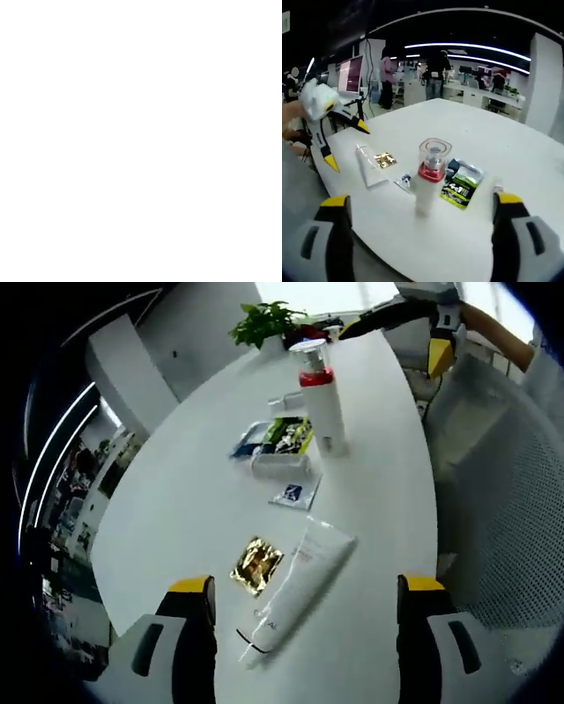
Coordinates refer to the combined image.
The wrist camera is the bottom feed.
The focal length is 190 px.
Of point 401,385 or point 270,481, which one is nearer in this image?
point 270,481

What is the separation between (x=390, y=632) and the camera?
0.133m

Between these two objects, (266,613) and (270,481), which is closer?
(266,613)

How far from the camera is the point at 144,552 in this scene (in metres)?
0.280

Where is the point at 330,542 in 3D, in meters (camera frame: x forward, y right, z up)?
(0.197, 0.032, -0.046)

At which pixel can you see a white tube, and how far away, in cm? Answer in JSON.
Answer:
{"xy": [300, 586], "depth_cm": 17.1}

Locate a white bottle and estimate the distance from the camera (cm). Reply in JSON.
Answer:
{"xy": [321, 405], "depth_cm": 19.5}

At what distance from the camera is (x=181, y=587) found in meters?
0.077

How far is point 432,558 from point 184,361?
10.993 ft

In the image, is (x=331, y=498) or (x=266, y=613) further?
(x=331, y=498)

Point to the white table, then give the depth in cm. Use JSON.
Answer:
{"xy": [185, 503], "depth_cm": 31.4}

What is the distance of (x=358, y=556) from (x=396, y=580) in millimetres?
50

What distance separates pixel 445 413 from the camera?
0.214 meters

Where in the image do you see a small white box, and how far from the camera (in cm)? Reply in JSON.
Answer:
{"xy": [279, 464], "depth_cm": 25.2}

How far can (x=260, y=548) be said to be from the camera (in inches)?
8.80

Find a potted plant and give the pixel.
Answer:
(264,322)

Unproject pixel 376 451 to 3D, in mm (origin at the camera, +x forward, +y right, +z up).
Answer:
(254, 111, 69)

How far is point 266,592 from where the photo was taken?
0.170 m

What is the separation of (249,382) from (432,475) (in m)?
0.691

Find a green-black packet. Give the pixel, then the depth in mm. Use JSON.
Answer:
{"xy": [286, 436], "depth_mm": 320}

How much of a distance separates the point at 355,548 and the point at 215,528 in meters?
0.201

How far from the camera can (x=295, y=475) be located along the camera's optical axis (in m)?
0.255

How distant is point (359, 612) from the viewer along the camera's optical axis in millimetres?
155
